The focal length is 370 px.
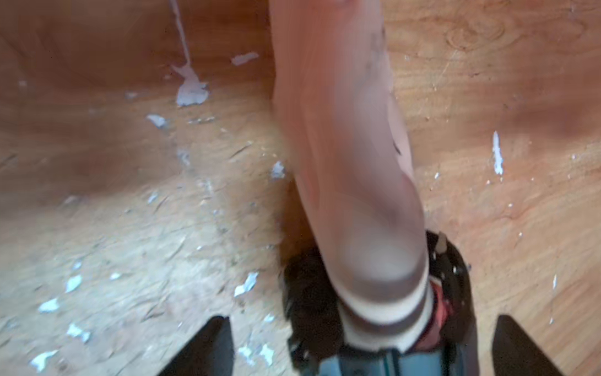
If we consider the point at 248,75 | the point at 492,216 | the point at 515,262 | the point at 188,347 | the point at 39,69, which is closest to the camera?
the point at 188,347

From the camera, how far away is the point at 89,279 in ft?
0.452

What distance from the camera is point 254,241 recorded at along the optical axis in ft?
0.518

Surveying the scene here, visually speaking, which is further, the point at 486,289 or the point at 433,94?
the point at 486,289

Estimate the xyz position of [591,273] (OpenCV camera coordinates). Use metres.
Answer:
(0.257, 0.072, 0.306)

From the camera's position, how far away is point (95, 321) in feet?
0.469

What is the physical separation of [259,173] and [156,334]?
6.4cm

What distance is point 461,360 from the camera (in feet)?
0.425

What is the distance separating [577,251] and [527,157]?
12.2cm

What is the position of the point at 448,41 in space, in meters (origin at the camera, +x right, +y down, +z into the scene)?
(0.074, -0.068, 0.168)

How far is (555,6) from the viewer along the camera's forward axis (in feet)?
0.635

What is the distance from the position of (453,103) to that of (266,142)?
102 millimetres

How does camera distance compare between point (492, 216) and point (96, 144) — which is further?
point (492, 216)

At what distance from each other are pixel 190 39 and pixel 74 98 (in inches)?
1.45

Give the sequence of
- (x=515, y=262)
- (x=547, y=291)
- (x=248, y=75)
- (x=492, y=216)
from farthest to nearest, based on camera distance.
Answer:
(x=547, y=291) → (x=515, y=262) → (x=492, y=216) → (x=248, y=75)

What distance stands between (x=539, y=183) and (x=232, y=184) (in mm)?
209

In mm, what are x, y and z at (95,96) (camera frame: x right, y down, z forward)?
(-61, -27, 120)

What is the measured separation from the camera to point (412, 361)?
0.405 ft

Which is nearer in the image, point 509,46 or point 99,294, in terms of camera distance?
point 99,294

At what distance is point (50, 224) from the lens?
12.8 cm

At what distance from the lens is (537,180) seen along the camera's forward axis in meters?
0.234

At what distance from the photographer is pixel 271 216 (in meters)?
0.158

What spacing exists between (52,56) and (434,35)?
0.482ft
